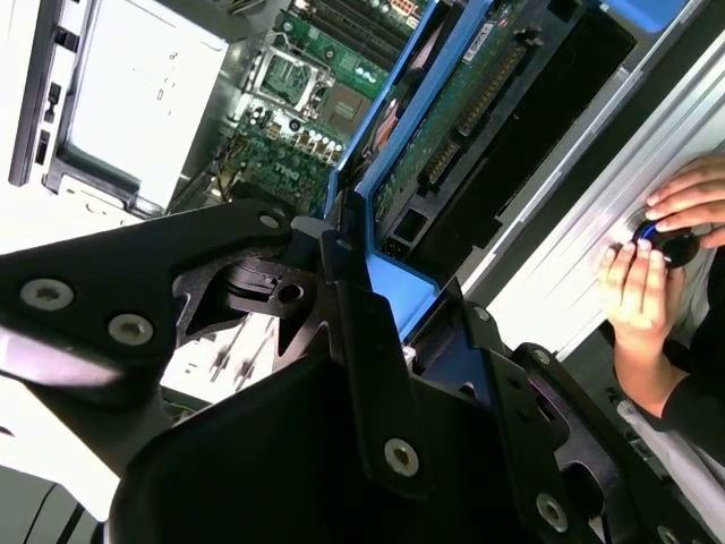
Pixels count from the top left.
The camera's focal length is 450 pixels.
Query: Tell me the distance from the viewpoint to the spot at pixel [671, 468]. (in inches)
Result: 36.3
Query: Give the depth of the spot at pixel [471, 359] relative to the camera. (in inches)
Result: 4.3
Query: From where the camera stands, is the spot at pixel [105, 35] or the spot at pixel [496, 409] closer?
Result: spot at pixel [496, 409]
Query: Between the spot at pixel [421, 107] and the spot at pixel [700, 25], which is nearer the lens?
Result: spot at pixel [421, 107]
